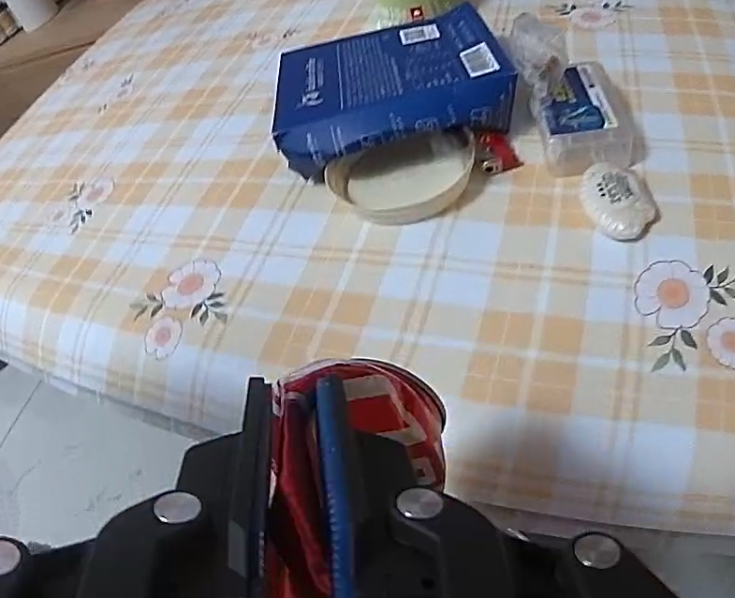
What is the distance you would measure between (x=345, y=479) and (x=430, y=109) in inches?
10.64

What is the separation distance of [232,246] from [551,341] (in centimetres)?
20.0

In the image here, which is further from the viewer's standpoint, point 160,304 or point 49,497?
point 49,497

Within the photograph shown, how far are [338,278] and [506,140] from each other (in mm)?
133

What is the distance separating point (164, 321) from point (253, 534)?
27.0 cm

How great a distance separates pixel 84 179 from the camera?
46.2cm

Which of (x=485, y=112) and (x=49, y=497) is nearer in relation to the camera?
(x=485, y=112)

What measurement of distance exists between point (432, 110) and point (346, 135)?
0.171 ft

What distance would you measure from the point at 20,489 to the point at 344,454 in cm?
103.9

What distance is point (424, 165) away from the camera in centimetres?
34.8

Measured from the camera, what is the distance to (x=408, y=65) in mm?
356

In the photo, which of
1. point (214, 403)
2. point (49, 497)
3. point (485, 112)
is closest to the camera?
point (214, 403)

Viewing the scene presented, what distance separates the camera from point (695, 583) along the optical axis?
21.65 inches

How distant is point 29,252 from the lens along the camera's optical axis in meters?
0.417

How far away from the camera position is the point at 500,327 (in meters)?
0.268

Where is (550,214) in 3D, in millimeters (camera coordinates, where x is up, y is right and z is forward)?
(44, 100, 301)

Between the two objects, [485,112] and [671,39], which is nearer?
[485,112]

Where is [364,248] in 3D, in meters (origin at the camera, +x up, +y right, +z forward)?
(0.028, -0.001, 0.322)

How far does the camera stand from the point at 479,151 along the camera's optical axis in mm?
327

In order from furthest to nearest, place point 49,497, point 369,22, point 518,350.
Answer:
point 49,497 → point 369,22 → point 518,350

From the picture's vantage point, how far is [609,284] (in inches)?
10.43

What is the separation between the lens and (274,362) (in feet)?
0.951

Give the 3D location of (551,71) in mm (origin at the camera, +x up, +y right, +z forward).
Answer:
(129, 110, 307)
